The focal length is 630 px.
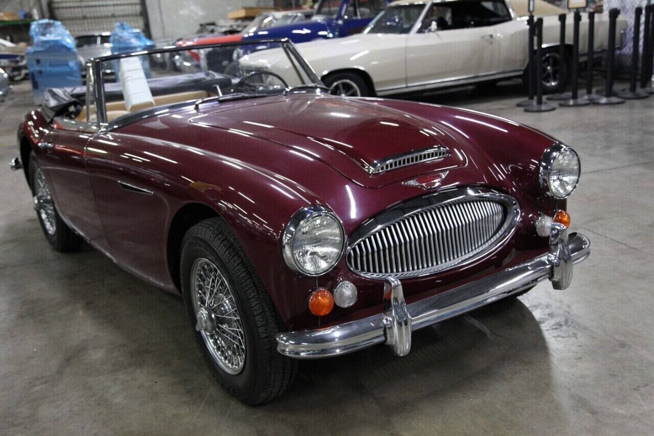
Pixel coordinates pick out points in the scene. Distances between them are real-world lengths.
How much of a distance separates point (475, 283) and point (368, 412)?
1.90 ft

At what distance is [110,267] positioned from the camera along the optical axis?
370 centimetres

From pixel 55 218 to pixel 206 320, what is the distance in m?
1.97

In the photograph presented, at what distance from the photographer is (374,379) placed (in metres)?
2.36

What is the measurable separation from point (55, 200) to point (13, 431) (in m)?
1.68

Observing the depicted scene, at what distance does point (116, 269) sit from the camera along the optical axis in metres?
3.66

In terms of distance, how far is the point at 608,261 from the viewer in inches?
126

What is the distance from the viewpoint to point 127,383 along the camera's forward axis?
8.07ft

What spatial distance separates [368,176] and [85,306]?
1808 millimetres

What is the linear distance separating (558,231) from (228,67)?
2.21 metres

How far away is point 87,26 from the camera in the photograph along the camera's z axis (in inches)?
928

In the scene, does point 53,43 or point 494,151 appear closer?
point 494,151

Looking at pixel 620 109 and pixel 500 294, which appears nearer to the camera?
pixel 500 294

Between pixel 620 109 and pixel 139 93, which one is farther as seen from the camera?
pixel 620 109

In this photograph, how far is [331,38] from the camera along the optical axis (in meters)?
9.65

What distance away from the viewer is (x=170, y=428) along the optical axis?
7.10 feet

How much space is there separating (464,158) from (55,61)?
11.1 metres

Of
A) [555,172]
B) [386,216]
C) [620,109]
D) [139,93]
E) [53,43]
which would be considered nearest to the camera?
[386,216]

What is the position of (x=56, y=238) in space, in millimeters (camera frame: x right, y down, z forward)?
(-1703, 129, 3945)

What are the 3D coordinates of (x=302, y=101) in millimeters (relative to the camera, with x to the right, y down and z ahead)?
(-127, -595, 3199)

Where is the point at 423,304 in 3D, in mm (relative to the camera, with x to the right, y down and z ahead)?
(316, 285, 2055)

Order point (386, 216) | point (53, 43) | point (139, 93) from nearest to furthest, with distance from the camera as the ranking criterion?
point (386, 216)
point (139, 93)
point (53, 43)

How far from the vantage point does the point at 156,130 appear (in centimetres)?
284
